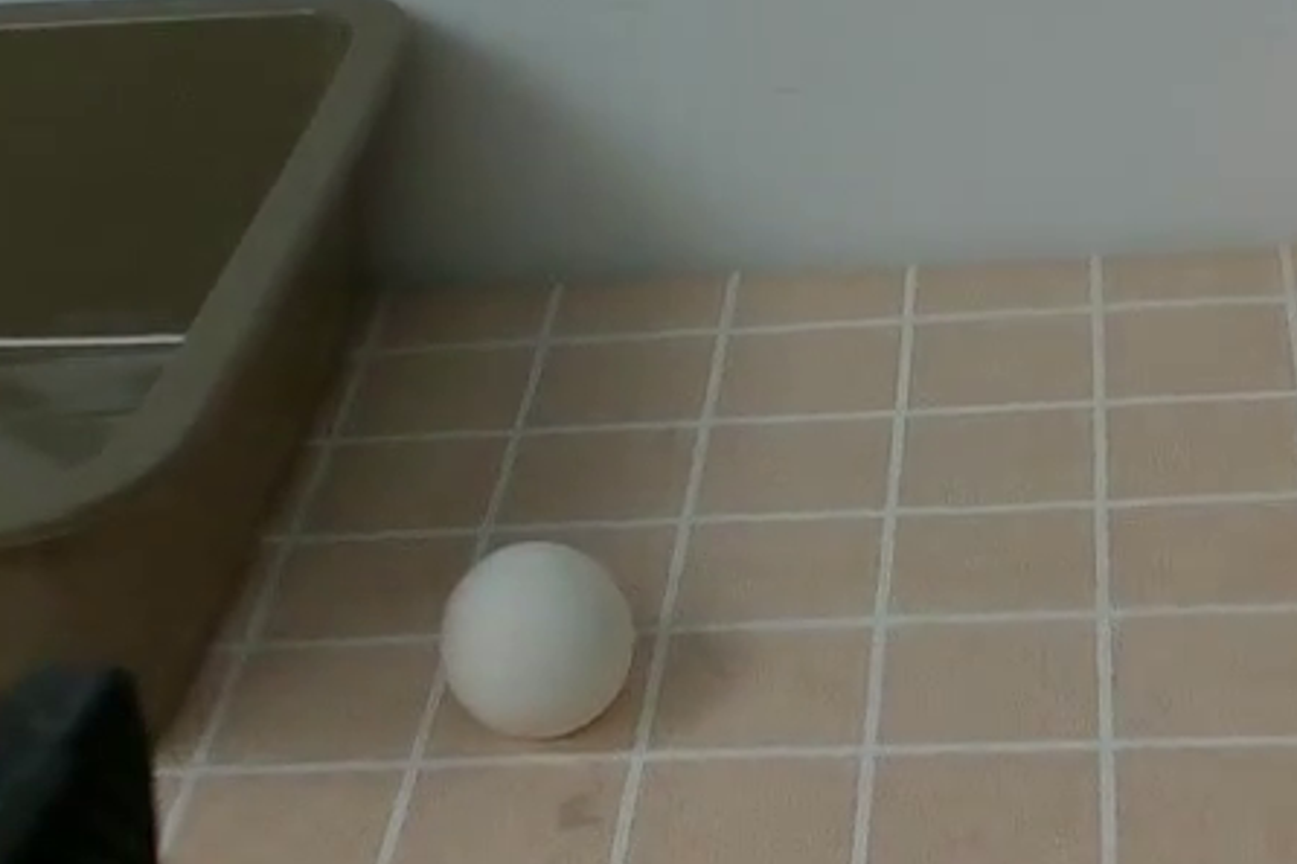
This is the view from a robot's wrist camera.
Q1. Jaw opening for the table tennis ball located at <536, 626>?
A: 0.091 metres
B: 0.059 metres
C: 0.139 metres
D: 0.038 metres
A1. D: 0.038 metres

